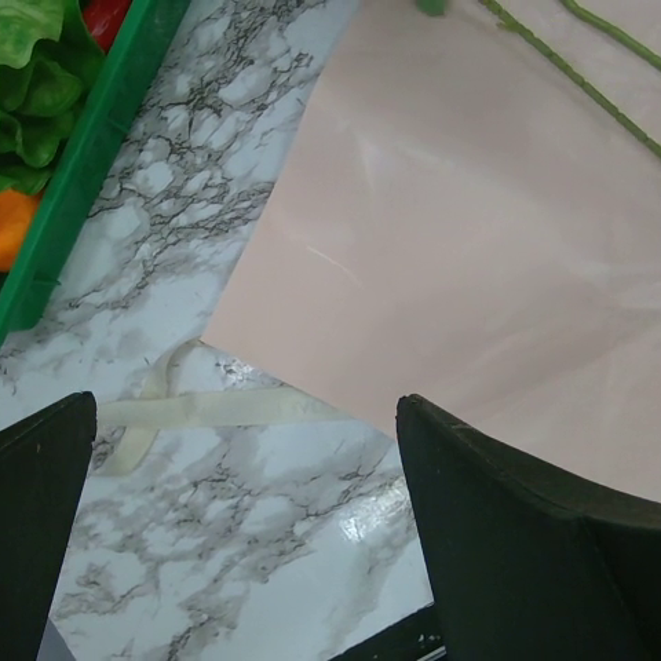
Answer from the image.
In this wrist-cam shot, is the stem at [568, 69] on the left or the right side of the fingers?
right
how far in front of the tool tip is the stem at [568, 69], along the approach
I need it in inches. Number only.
10.0
